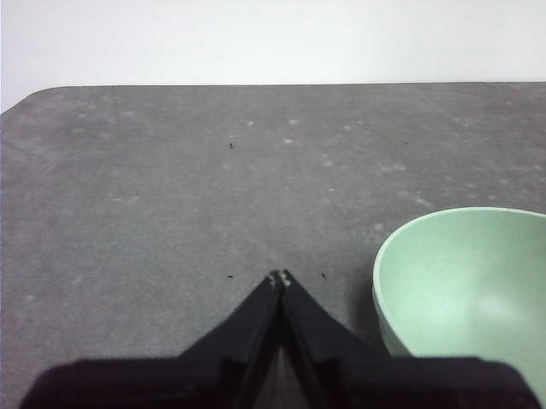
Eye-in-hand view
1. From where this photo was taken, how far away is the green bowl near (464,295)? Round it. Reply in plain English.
That's 11 inches.
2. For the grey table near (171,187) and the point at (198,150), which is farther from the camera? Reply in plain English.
the point at (198,150)
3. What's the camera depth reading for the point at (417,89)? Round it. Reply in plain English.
It's about 30 inches away.
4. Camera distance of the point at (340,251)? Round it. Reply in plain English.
That's 13 inches.
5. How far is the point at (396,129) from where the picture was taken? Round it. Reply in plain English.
I'd say 23 inches.
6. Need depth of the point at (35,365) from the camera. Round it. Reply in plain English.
Approximately 9 inches.
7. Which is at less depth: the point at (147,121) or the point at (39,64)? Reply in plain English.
The point at (147,121) sits closer.
